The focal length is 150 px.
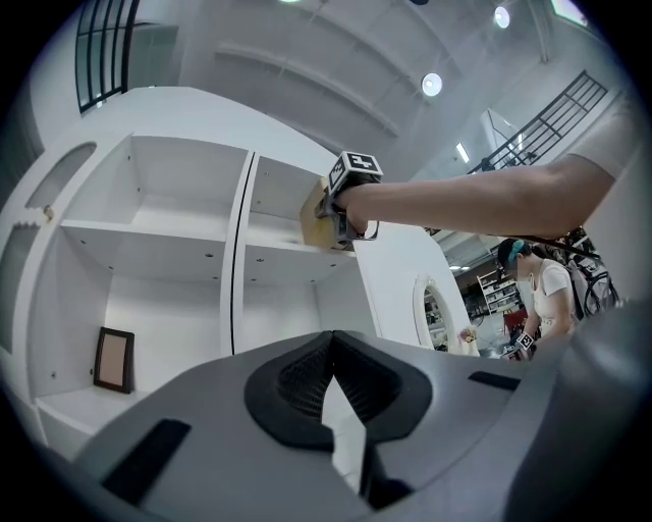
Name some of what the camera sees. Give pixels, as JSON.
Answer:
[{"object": "book", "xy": [312, 219]}]

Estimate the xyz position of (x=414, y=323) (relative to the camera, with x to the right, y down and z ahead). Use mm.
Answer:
(500, 374, 782)

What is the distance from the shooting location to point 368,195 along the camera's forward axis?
8.91 inches

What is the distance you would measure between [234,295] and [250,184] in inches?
10.04

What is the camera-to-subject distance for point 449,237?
95.51 inches

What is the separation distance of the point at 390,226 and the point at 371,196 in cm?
104.3

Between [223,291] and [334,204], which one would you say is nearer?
[223,291]

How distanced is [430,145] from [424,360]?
18.991 feet

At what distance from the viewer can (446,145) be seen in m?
3.358

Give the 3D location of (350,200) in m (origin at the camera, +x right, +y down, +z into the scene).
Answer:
(0.040, -0.101, 0.252)

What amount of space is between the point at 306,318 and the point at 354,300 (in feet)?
0.640

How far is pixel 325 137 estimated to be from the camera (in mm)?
3583

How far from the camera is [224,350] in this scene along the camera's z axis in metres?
0.168

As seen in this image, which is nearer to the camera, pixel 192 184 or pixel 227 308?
pixel 227 308

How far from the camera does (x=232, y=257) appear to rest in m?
0.231

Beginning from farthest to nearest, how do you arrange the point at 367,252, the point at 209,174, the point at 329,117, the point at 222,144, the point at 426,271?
the point at 329,117, the point at 426,271, the point at 367,252, the point at 209,174, the point at 222,144

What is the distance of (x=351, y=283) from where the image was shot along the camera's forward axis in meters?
0.392

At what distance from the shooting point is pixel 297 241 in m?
0.620
